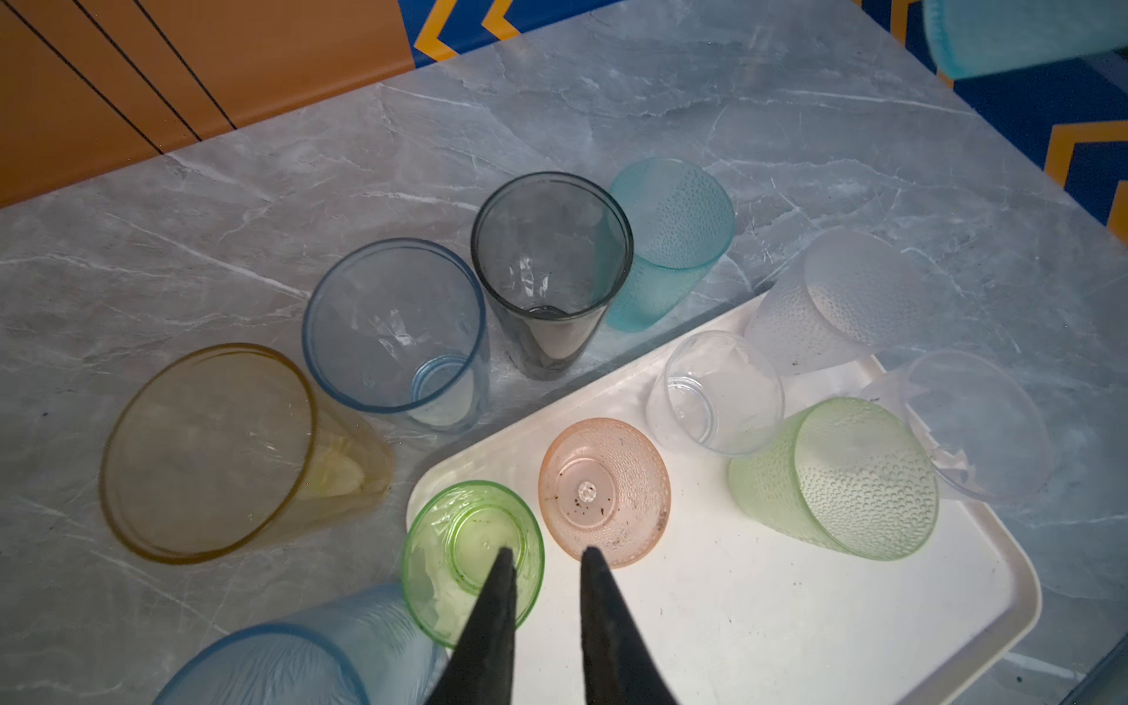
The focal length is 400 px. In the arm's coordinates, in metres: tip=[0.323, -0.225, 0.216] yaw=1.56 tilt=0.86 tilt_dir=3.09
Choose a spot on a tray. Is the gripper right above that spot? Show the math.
Tray: at (773, 620)
Spot straight below the gripper: (536, 546)
Offset right in the image ≈ 0.164 m
Offset up in the image ≈ -0.049 m
Image right, in the arm's axes = (cos(yaw), sin(yaw)) = (cos(1.56), sin(1.56)) = (0.011, 1.000)
Image up, in the arm's axes = (-sin(yaw), cos(yaw)) = (-1.000, 0.011)
Move = offset right · image right + offset up · image up = 0.164 · (0.011, 1.000) + (-0.049) · (-1.000, 0.011) = (0.051, 0.163) m
Goal = tip + move = (0.323, -0.225) + (0.051, 0.163) = (0.374, -0.062) m
Length of the move = √(0.051² + 0.163²) = 0.171 m
Lined up (within 0.02 m)? 0.171 ≥ 0.02, so no
